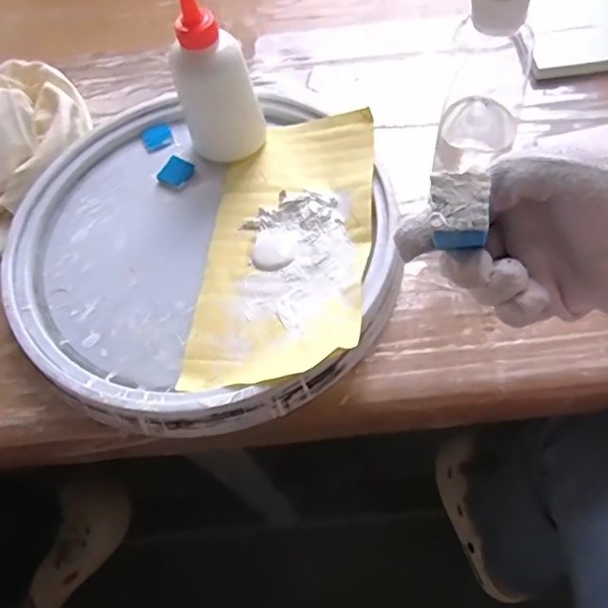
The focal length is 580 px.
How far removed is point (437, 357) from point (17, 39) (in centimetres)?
57.8

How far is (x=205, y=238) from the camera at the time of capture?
1.504 feet

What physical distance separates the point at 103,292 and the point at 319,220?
17.0 centimetres

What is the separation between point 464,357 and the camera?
0.403 meters

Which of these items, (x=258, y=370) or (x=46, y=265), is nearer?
(x=258, y=370)

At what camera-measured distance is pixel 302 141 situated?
1.599 feet

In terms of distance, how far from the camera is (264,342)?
405 millimetres

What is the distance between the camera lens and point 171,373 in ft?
1.327

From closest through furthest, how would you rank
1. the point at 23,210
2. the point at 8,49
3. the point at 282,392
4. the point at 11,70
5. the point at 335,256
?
the point at 282,392 → the point at 335,256 → the point at 23,210 → the point at 11,70 → the point at 8,49

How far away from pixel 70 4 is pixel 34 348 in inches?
18.05

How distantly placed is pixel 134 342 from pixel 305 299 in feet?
0.407

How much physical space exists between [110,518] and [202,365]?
0.591m

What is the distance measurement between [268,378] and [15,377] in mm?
198

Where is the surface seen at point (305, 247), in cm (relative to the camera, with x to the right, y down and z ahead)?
(0.2, -4.3, 44.1)

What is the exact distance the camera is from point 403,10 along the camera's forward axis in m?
0.601

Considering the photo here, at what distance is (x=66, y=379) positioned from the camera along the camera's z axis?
397mm

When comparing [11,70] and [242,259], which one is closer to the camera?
[242,259]

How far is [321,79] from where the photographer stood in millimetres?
567

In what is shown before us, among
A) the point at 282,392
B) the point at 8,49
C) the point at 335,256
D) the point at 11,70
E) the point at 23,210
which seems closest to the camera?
the point at 282,392

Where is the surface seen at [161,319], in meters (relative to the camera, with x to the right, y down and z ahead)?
(-0.101, 0.011, 0.428)

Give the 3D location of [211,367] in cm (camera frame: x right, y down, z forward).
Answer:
(-6.2, 4.3, 40.4)

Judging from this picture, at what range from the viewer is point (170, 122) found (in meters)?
0.520

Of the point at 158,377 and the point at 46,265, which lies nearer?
the point at 158,377
